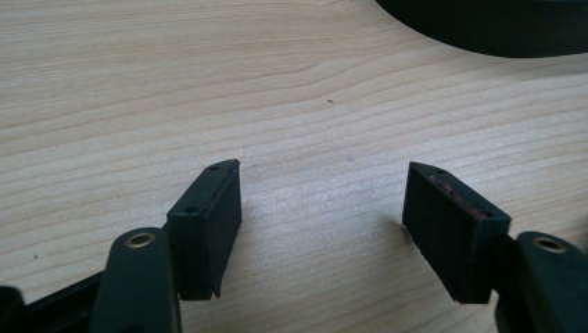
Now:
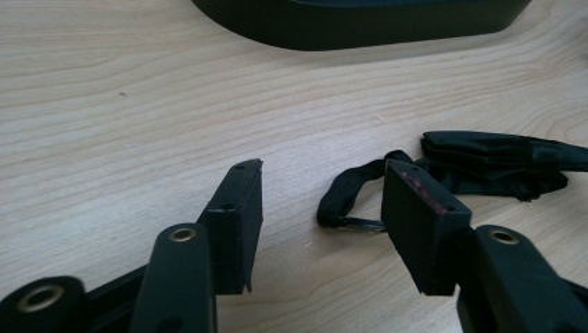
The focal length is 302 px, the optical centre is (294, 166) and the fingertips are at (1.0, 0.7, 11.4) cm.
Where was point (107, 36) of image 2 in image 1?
[306, 42]
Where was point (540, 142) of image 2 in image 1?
out of view
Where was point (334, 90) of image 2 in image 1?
[561, 106]
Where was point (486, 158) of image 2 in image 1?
out of view
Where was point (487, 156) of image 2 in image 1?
out of view
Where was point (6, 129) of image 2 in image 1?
[233, 133]
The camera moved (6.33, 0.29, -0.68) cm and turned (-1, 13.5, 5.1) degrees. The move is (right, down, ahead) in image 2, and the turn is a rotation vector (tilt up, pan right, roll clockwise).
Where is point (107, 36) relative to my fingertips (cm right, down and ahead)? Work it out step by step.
In image 1: (306, 42)
Lens distortion: small
Without the rotation = (306, 42) rotated by (1, -13.5, -5.1) degrees = (222, 35)
Shift in x = 222 - 107 = 115 px
Pixels from centre = 222 - 294 = -72 px
Depth = (focal length · move right - pixels from centre · move ahead) / shift = (302 · 6.33 - (-72) · (-0.68)) / 115 = (1911.66 - 48.96) / 115 = 1862.7 / 115 = 16.2 cm
Right of the camera = (x - centre x) · depth / focal length = (107 - 294) · 16.2 / 302 = -10.0 cm
Down from the camera = (y - centre y) · depth / focal length = (36 - 166) · 16.2 / 302 = -7.0 cm
Offset = (right, down, depth) - fingertips = (-10.0, -7.0, 16.2) - (1.0, 0.7, 11.4) = (-11.0, -7.7, 4.8) cm
Would closing now pinch that exact spot? no
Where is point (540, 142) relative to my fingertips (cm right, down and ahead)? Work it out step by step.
In image 1: out of view, so can't triangulate
Depth ≈ 15.7 cm
Right of the camera = (x - centre x) · depth / focal length = (540 - 294) · 15.7 / 302 = 12.8 cm
Down from the camera = (y - centre y) · depth / focal length = (142 - 166) · 15.7 / 302 = -1.2 cm
Offset = (right, down, depth) - fingertips = (12.8, -1.2, 15.7) - (1.0, 0.7, 11.4) = (11.8, -1.9, 4.3) cm
Would closing now pinch that exact spot? no
